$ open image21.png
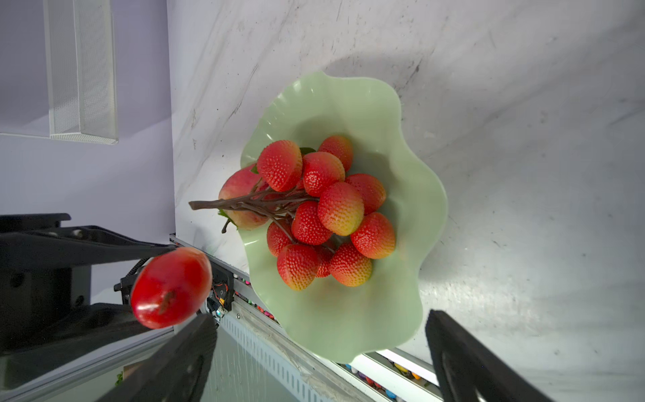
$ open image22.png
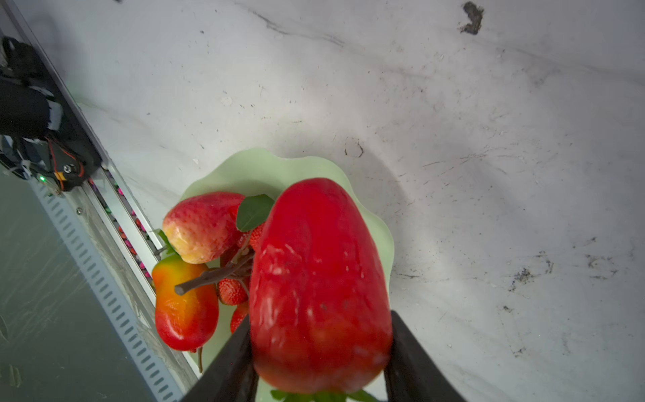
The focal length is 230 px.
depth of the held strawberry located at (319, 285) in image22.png 2.9 inches
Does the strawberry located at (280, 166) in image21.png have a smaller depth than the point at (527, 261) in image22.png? Yes
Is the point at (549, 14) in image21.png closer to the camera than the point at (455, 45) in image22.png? Yes
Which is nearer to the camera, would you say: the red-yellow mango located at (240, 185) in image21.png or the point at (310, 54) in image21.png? The red-yellow mango located at (240, 185) in image21.png
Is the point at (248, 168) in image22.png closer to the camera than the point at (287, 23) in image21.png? Yes
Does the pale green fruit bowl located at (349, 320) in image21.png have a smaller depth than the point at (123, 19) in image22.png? Yes
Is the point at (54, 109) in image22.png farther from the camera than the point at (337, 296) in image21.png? Yes
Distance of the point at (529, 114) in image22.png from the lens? 8.9 inches
